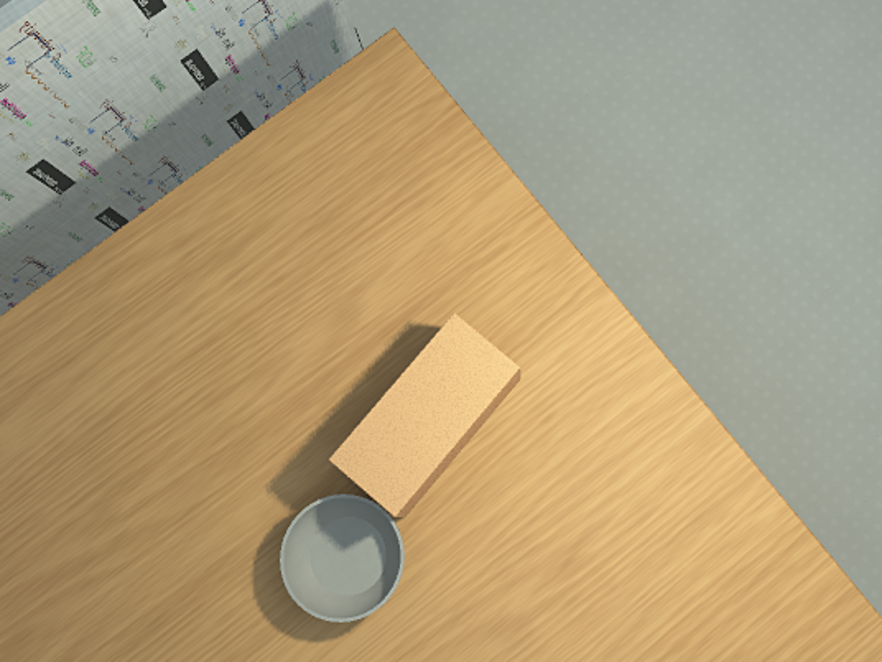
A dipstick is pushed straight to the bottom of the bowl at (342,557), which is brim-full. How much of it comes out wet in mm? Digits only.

37

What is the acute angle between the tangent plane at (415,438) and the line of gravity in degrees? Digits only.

90

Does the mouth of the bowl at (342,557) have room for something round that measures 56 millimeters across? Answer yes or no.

Yes

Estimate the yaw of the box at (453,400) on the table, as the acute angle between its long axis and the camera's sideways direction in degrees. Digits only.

49

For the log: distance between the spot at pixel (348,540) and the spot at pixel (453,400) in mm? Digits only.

188

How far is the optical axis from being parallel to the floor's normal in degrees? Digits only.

10

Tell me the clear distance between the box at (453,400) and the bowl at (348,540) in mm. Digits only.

5

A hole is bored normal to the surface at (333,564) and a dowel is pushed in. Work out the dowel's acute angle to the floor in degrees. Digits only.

90

